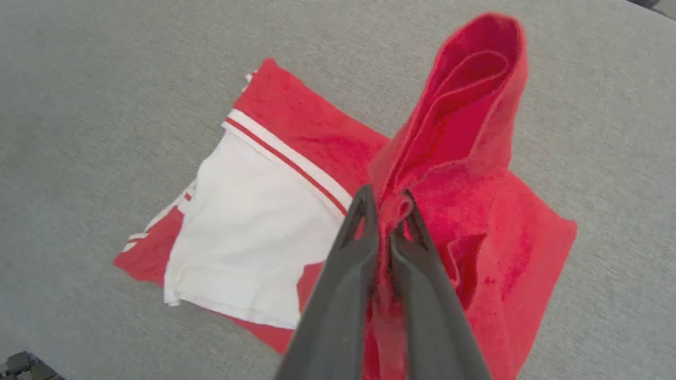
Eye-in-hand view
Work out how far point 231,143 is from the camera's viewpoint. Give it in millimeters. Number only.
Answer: 259
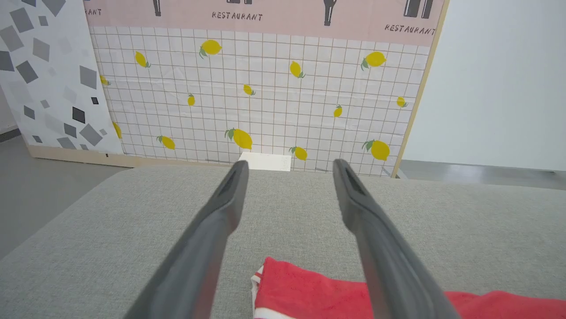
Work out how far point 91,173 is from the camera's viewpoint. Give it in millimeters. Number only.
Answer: 1005
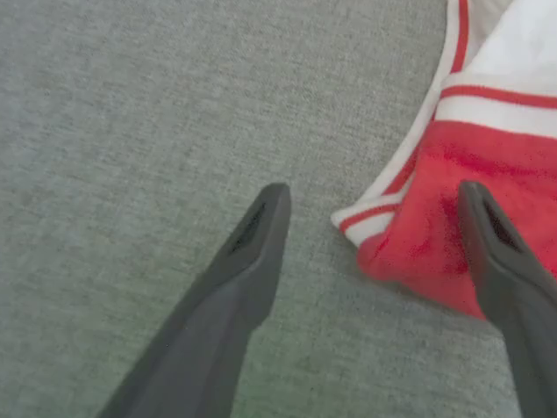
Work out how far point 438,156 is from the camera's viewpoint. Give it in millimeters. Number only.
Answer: 113
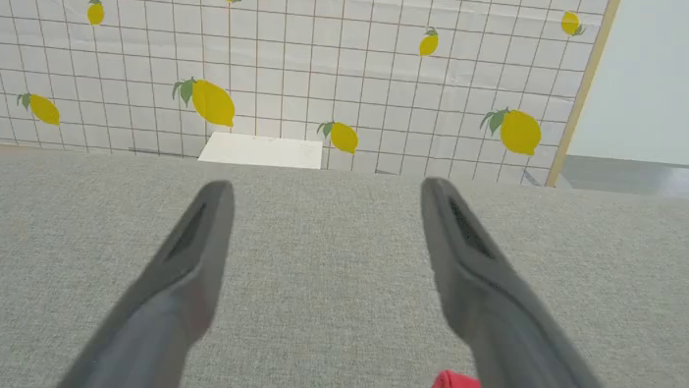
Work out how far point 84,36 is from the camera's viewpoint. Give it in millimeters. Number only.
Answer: 817
